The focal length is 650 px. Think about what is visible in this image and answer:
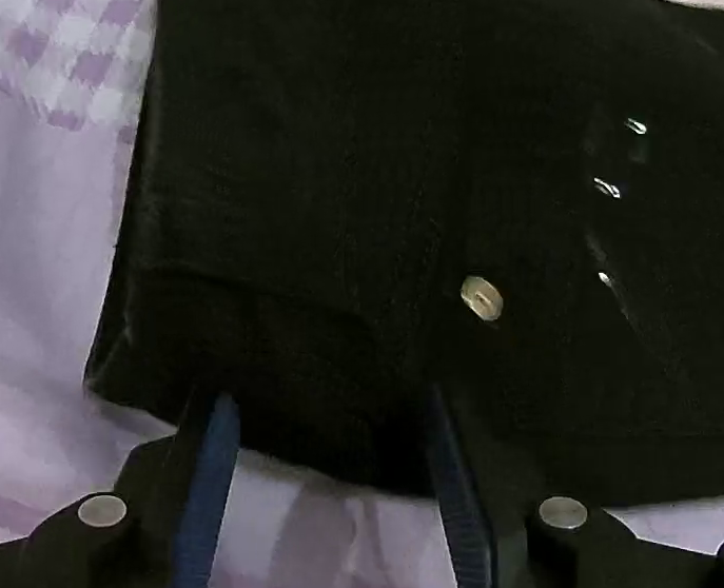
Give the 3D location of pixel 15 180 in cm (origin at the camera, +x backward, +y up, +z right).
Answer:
(-17.4, 3.2, -10.5)

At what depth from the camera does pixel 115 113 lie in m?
0.195

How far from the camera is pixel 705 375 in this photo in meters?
0.180

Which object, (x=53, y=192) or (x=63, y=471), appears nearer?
(x=63, y=471)

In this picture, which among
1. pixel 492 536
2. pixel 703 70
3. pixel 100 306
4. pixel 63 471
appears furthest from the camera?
pixel 703 70

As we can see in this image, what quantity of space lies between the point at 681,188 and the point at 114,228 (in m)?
0.178

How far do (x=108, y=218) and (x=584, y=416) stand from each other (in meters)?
0.148

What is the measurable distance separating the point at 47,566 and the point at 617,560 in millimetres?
69

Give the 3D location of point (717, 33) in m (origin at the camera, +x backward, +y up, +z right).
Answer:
(-0.238, 0.109, 0.159)

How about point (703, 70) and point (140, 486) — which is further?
point (703, 70)

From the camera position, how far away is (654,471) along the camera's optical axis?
172 millimetres

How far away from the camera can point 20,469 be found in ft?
0.479

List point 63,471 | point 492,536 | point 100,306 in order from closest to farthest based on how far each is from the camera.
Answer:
1. point 492,536
2. point 63,471
3. point 100,306

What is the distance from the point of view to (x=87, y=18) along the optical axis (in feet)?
0.659

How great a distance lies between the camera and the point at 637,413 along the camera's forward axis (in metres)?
0.171

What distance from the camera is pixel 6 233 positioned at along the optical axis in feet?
0.551

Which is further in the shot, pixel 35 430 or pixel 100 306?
pixel 100 306

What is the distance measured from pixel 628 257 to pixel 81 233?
0.161 meters

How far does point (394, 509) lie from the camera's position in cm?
16.7

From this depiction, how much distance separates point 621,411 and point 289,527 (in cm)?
9.5

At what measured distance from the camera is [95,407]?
161 millimetres

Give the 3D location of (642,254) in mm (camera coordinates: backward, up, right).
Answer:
(-181, 10, 84)

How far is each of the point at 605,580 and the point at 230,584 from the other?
11.3 centimetres
